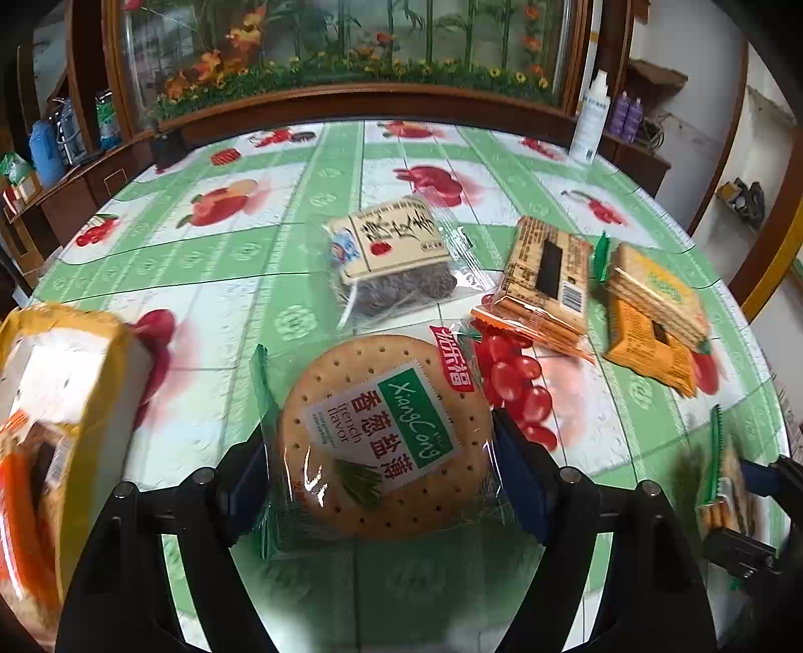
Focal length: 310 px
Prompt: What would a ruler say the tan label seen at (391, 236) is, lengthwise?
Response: 0.056 m

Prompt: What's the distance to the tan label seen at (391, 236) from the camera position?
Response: 0.147 m

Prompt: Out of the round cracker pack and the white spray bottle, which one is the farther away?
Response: The white spray bottle

